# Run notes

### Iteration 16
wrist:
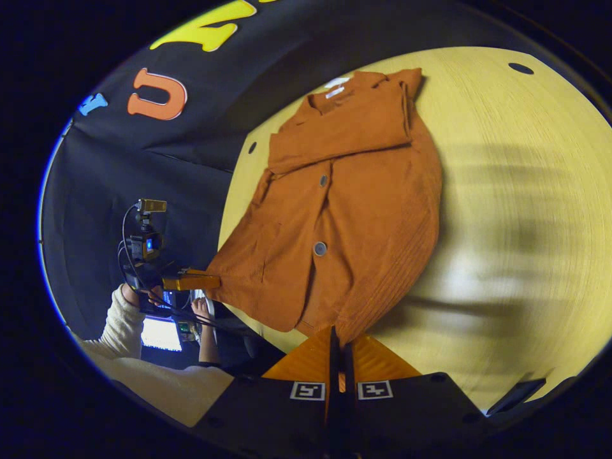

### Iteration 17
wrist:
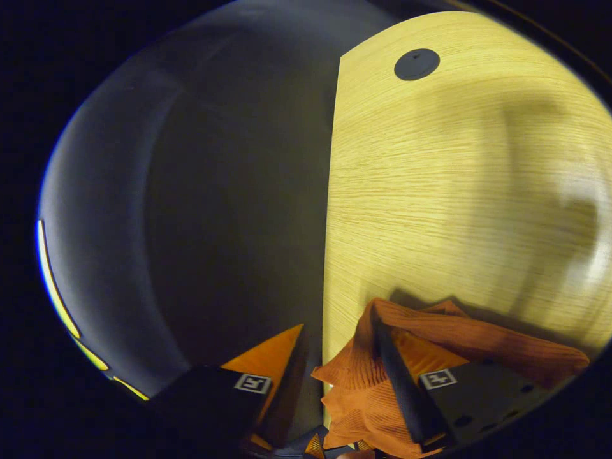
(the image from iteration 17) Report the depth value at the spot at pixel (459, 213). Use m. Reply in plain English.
About 0.11 meters.
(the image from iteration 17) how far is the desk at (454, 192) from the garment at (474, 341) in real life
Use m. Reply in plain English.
Best guess: 0.11 meters.
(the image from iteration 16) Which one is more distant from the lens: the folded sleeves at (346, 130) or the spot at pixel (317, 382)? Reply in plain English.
It would be the folded sleeves at (346, 130).
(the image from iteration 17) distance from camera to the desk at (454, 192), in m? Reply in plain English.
Looks like 0.11 meters.
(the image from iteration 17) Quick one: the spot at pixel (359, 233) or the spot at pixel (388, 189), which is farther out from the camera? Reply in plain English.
The spot at pixel (359, 233) is deeper.
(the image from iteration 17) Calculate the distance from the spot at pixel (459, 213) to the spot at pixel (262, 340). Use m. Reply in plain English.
Just about 0.25 meters.
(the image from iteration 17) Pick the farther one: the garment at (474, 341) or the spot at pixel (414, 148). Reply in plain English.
The spot at pixel (414, 148) is the farther one.
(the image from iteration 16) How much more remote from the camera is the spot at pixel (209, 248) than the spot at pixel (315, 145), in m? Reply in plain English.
Depth difference is 0.83 meters.
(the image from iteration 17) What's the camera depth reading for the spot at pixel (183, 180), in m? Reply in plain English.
Depth: 0.16 meters.
